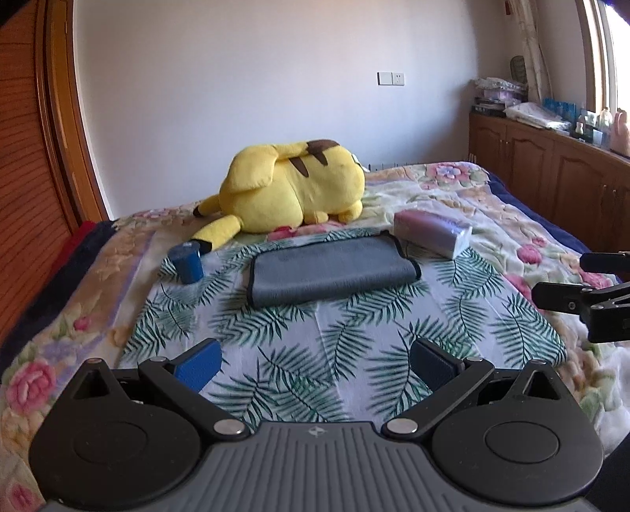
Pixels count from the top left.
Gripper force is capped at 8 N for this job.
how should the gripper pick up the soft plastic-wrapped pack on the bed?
Grip it gently across its narrow sides so the soft pack doesn't get crushed.

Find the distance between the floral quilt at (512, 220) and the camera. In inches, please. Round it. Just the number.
28

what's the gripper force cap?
8 N

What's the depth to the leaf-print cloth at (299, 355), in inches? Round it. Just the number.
15

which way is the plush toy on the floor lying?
It's on the bed, not the floor.

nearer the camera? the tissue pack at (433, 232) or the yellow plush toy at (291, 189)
tissue pack

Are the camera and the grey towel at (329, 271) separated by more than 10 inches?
Yes.

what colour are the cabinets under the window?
They're brown.

